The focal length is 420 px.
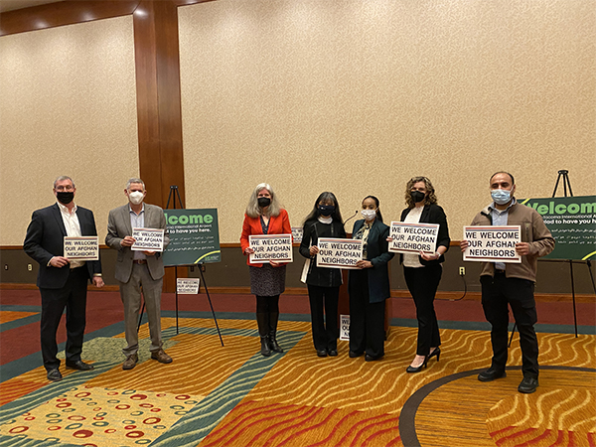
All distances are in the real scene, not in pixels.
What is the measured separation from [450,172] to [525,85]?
156 cm

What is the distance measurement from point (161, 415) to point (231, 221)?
4.74m

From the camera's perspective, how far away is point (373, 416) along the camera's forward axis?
2688mm

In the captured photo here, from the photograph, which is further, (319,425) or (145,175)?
(145,175)

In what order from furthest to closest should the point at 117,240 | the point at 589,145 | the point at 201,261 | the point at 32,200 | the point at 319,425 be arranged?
1. the point at 32,200
2. the point at 589,145
3. the point at 201,261
4. the point at 117,240
5. the point at 319,425

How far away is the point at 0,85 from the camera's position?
8.46m

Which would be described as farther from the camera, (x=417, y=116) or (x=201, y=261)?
(x=417, y=116)

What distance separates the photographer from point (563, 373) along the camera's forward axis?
3.32m

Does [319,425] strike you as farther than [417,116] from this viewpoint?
No

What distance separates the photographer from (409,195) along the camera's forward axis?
3.49m

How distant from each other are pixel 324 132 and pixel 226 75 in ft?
6.62

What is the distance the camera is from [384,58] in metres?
6.55

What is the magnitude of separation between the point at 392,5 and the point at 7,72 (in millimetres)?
7605

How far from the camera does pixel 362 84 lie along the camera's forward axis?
6664mm

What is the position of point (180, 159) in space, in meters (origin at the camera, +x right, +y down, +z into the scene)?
(-2.11, -1.15, 7.48)

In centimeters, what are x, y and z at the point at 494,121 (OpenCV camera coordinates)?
(287, -149, 611)

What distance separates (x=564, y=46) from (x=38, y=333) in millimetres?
7954

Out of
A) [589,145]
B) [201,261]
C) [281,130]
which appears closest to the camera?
[201,261]

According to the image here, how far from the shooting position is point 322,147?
688 centimetres

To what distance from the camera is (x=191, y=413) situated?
111 inches

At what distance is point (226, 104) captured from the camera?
23.9ft

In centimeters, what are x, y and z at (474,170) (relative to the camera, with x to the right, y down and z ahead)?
(263, -79, 623)

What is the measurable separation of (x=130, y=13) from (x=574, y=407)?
27.9 ft
